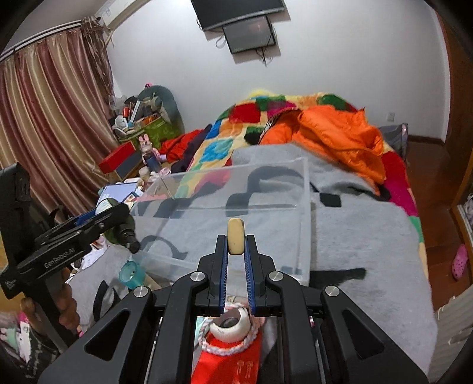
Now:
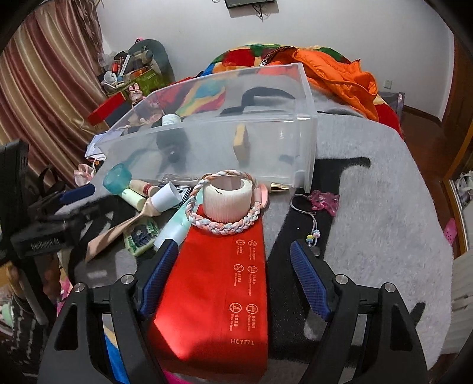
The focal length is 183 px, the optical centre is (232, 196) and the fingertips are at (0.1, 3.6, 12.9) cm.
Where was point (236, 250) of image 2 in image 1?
[236, 370]
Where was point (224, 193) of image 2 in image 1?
[225, 331]
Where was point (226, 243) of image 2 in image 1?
[230, 363]
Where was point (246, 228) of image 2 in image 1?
[246, 348]
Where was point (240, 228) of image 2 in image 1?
[242, 348]
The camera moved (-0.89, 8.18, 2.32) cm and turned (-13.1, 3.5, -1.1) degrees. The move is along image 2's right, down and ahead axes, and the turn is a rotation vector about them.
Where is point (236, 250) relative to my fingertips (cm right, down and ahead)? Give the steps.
Match in image 1: (236, 370)
Lens distortion: too large to triangulate
Depth by eye ≈ 11.5 cm
Right of the camera ≈ 0.2 cm
Down from the camera ≈ 3.6 cm
From the fingertips = (right, down, depth) - fingertips = (0.2, 3.6, 11.5) - (0.1, 3.6, 12.9) = (0.1, 0.0, -1.4) cm
Between the fingers? yes
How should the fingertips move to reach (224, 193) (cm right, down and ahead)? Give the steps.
Match in image 1: (225, 331)
Lens distortion: too large to triangulate
Depth by eye ≈ 12.8 cm
Right of the camera = (x - centre x) · depth / focal length = (224 - 232) · 12.8 / 183 = -0.6 cm
Down from the camera = (y - centre y) · depth / focal length = (193 - 196) · 12.8 / 183 = -0.2 cm
From the fingertips = (right, down, depth) - fingertips = (-0.6, -0.2, 12.8) - (0.1, 3.6, 12.9) = (-0.7, -3.8, -0.1) cm
Between the fingers? no
